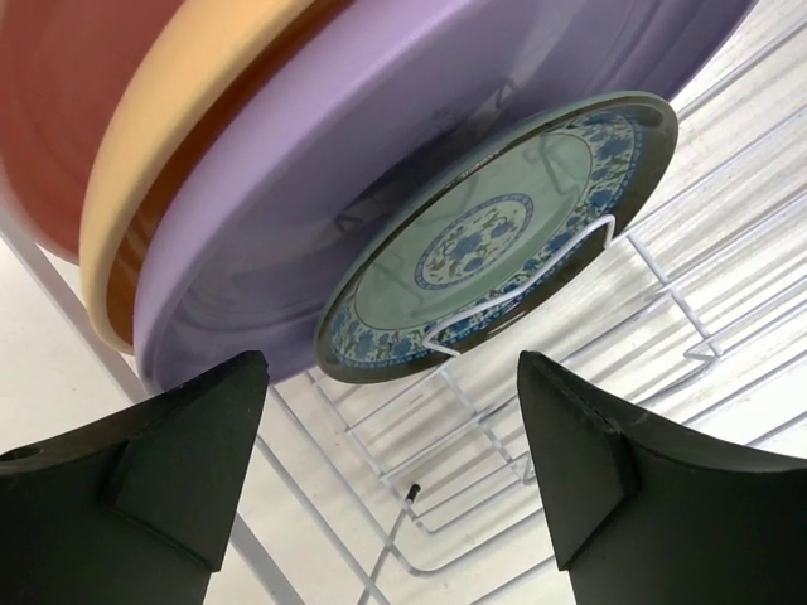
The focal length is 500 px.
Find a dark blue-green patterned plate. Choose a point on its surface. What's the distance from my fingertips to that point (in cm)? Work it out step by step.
Where the fingertips would meet: pixel (387, 363), depth ≈ 14.9 cm
Dark blue-green patterned plate: pixel (376, 308), depth ≈ 19.5 cm
Ahead = object depth - fingertip depth = 19.5 - 14.9 = 4.6 cm
Right of the fingertips ≈ -0.6 cm
Down from the fingertips ≈ -1.7 cm
Distance = √(ahead² + right² + down²) = √(4.6² + (-0.6)² + (-1.7)²) = 4.9 cm
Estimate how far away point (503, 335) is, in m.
0.26
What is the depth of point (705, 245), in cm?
24.0
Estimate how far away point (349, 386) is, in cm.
28.2
